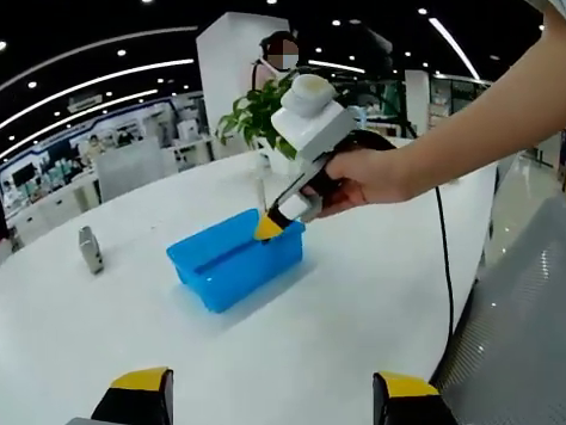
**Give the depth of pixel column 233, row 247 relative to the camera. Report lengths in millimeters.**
Pixel column 233, row 247 appears at a camera distance of 405 millimeters.

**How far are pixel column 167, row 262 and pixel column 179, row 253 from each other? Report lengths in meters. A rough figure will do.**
distance from pixel column 167, row 262 to pixel column 179, row 253 is roughly 0.08 meters

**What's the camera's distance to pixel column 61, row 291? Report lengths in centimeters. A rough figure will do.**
Along the camera's viewing axis, pixel column 61, row 291 is 33 centimeters out.

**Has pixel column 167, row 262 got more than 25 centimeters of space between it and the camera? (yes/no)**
yes

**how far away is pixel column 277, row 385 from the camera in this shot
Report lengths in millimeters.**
Relative to the camera, pixel column 277, row 385 sits at a depth of 187 millimeters.

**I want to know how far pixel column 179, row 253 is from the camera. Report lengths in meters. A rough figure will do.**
Relative to the camera, pixel column 179, row 253 sits at a depth of 0.34 meters.

